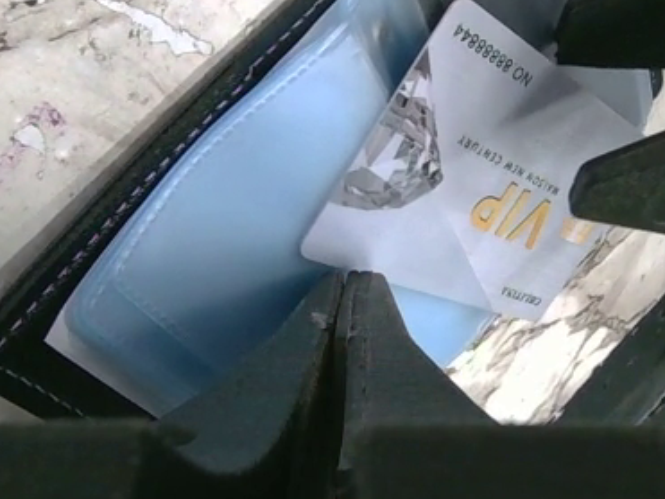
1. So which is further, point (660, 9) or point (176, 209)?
Point (660, 9)
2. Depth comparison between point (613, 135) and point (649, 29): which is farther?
Point (613, 135)
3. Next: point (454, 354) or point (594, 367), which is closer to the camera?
Point (454, 354)
